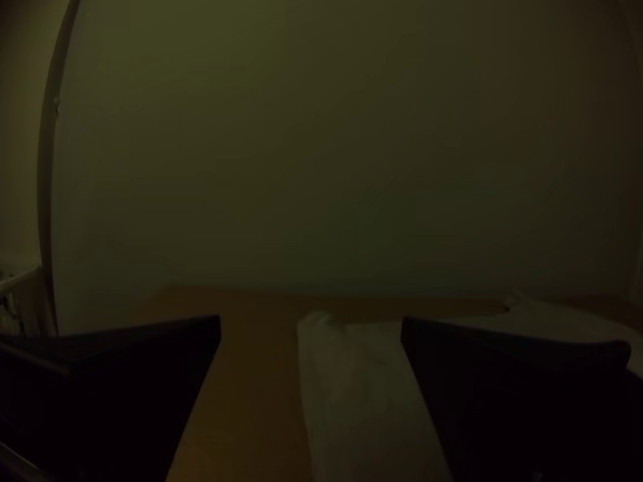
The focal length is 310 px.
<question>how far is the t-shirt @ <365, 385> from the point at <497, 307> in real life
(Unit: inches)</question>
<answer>roughly 14.3 in</answer>
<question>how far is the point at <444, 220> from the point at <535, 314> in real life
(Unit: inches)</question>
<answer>roughly 10.7 in</answer>
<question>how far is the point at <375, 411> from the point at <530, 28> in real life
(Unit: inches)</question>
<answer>roughly 34.6 in</answer>
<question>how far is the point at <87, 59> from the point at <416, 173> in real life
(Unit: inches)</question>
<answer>roughly 30.3 in</answer>
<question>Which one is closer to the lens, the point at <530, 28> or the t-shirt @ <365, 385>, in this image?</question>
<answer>The t-shirt @ <365, 385> is nearer.</answer>
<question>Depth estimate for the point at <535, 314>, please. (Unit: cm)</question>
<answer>Approximately 48.3 cm.</answer>
